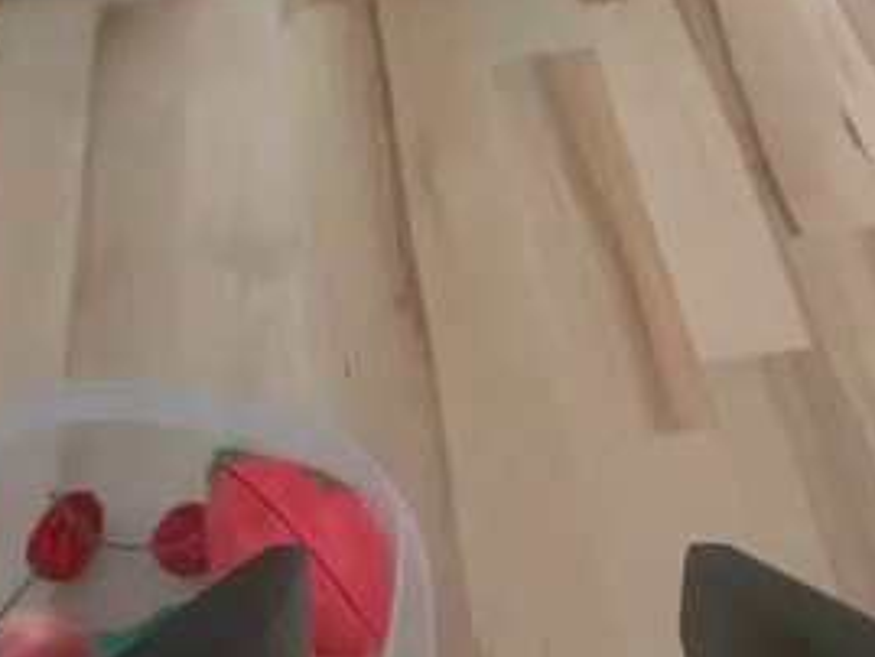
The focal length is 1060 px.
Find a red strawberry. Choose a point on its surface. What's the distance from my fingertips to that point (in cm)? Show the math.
Where the fingertips would meet: pixel (515, 576), depth ≈ 10.9 cm
Red strawberry: pixel (278, 505), depth ≈ 30.0 cm
Forward = object depth - fingertip depth = 30.0 - 10.9 = 19.1 cm
Right of the fingertips ≈ -4.9 cm
Down from the fingertips ≈ 1.2 cm
Distance = √(forward² + right² + down²) = √(19.1² + (-4.9)² + 1.2²) = 19.8 cm
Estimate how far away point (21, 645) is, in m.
0.305
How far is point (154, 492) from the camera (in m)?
0.355
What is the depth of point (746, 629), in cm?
8.9
